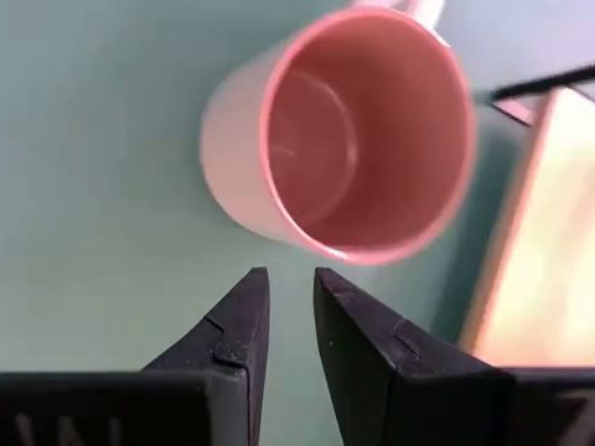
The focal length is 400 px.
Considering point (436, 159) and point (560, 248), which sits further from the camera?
point (560, 248)

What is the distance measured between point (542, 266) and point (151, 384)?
11.32 inches

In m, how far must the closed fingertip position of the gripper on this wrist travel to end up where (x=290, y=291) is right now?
0.142

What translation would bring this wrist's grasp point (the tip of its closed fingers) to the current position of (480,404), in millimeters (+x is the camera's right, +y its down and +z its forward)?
(18, 1, -66)

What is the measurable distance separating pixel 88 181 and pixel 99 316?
7.1 cm

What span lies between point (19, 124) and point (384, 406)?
198mm

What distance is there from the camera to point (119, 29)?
0.191 meters

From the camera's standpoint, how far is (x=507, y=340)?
260mm

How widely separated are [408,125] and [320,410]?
19.0 centimetres

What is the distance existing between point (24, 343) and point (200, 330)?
0.568 feet

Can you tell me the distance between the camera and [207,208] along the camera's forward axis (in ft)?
0.724

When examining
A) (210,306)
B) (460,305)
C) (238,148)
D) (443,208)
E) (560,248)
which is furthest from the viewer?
(460,305)

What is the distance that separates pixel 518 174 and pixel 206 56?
0.666ft

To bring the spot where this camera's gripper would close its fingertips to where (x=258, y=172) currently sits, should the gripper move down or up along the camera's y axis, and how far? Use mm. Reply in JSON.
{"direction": "up", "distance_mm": 37}

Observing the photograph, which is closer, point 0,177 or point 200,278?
point 0,177

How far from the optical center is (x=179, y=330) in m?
0.221

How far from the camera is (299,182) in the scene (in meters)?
0.234

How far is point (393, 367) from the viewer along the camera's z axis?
0.204ft

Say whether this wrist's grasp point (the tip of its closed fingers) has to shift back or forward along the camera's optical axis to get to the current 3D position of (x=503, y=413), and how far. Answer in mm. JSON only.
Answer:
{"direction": "back", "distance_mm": 69}

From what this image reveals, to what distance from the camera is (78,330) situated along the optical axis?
19.8cm

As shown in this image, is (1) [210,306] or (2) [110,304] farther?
(1) [210,306]

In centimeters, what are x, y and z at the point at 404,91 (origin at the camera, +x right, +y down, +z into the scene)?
(5.0, -6.3, 19.4)

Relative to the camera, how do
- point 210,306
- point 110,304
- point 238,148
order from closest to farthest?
point 238,148, point 110,304, point 210,306

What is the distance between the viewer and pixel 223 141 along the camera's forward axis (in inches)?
6.99

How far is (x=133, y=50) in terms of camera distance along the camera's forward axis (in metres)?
0.195

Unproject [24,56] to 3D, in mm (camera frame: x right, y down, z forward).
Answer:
(-127, -78, 175)

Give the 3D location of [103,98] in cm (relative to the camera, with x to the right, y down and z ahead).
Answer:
(-9.7, -6.2, 19.1)
